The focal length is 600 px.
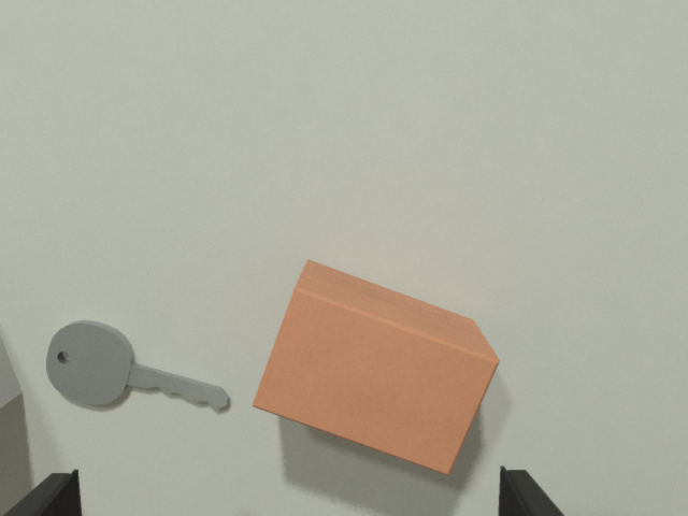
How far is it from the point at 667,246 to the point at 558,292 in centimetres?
3.4

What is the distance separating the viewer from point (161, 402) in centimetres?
19.1

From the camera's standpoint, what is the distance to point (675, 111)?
17.0 centimetres

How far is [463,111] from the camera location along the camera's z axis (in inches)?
6.77

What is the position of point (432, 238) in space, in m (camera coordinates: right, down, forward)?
(0.027, -0.006, 0.179)

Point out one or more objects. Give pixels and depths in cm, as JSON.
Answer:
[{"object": "block", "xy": [377, 368], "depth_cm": 14.8}, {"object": "key", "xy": [112, 368], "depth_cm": 18.6}]

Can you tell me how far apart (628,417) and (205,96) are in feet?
0.534

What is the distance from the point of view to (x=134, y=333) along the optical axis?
18.7 cm

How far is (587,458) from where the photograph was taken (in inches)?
7.51

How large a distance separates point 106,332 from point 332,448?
0.262 feet

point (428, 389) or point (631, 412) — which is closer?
point (428, 389)

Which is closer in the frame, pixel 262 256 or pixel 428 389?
pixel 428 389

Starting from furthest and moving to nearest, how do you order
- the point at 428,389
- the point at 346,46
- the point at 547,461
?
the point at 547,461, the point at 346,46, the point at 428,389

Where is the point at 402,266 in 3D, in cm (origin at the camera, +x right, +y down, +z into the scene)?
(1.8, 0.2, 18.1)

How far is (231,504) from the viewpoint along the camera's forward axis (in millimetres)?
197

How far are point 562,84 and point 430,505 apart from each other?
137 millimetres

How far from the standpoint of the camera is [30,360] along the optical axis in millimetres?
190

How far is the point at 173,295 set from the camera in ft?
0.605
